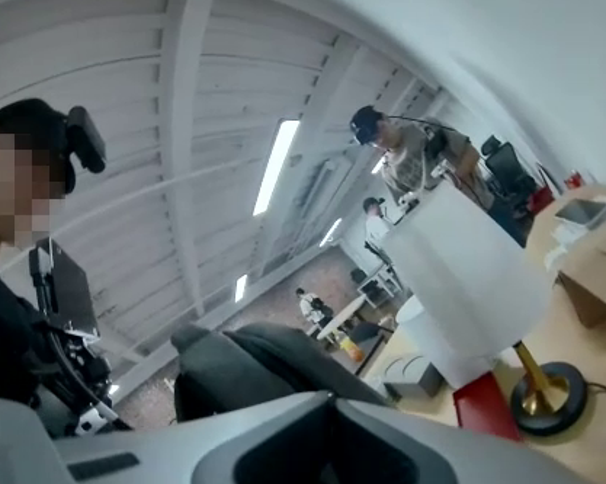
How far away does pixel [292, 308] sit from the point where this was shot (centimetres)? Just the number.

503.5

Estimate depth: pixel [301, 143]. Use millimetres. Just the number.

3240

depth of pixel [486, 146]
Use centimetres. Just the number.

236.6

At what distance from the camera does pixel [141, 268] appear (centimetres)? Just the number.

282.2

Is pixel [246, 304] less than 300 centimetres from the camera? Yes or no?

No

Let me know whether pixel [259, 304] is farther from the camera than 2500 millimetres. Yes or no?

Yes

